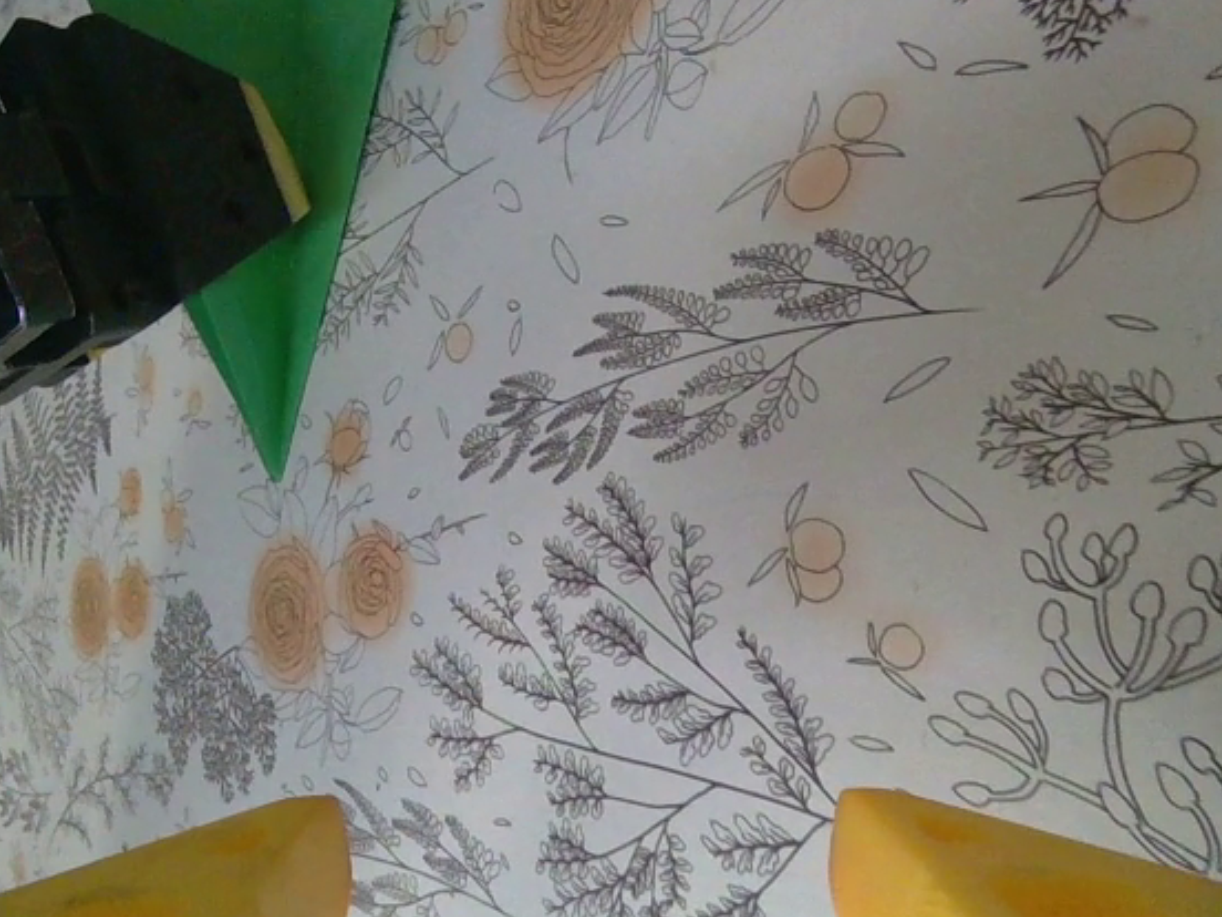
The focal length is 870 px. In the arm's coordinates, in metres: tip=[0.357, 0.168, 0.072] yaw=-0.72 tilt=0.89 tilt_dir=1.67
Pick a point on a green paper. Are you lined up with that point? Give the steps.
Green paper: at (304, 36)
Where the gripper would land if lowered vertically: (834, 761)
Error right in the picture ≈ -0.137 m
Error up in the picture ≈ 0.183 m
Picture right, in the arm's axes = (cos(yaw), sin(yaw)) = (cos(-0.72), sin(-0.72)) = (0.752, -0.659)
Picture up, in the arm's axes = (-sin(yaw), cos(yaw)) = (0.659, 0.752)
Move = error right × picture right + error up × picture up = -0.137 × (0.752, -0.659) + 0.183 × (0.659, 0.752) = (0.018, 0.228) m
Target = tip + move = (0.357, 0.168) + (0.018, 0.228) = (0.375, 0.396) m
Length of the move = √(0.018² + 0.228²) = 0.229 m
Lined up (within 0.02 m)? 0.229 ≥ 0.02, so no
